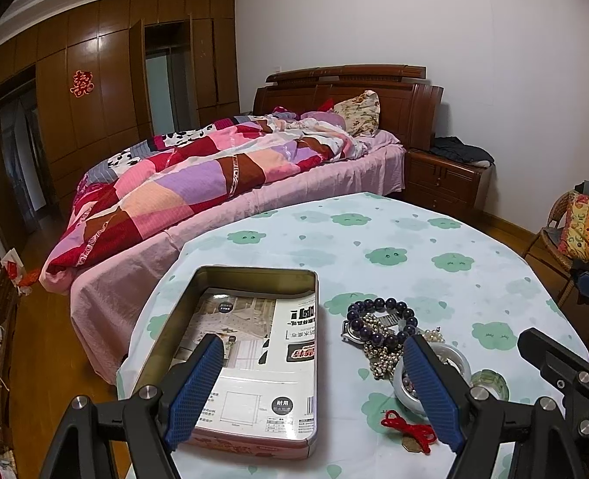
Input: Is the spot at pixel (332,37) less than 440 cm out from the lens?
Options: Yes | No
Output: Yes
Input: How far do you reckon the printed paper packet @ (262,357) is from the metal watch @ (348,328)?
Options: 9.6 cm | 5.2 cm
Output: 9.6 cm
Input: depth check: the spot at pixel (308,169) vs the printed paper packet @ (262,357), which is farther
Options: the spot at pixel (308,169) | the printed paper packet @ (262,357)
Output: the spot at pixel (308,169)
Input: What is the direct line distance between the spot at pixel (332,37) and the spot at pixel (289,236)?
Options: 240.8 cm | 56.3 cm | 116.4 cm | 497.9 cm
Output: 240.8 cm
Input: How far is the metal watch @ (348,328) from where the picture was taken?
Options: 26.9 cm | 17.7 cm
Output: 26.9 cm
Input: How distant is the spot at pixel (212,158) from the spot at pixel (256,477)?
Options: 79.1 cm | 116.8 cm | 53.6 cm | 172.4 cm
Output: 116.8 cm
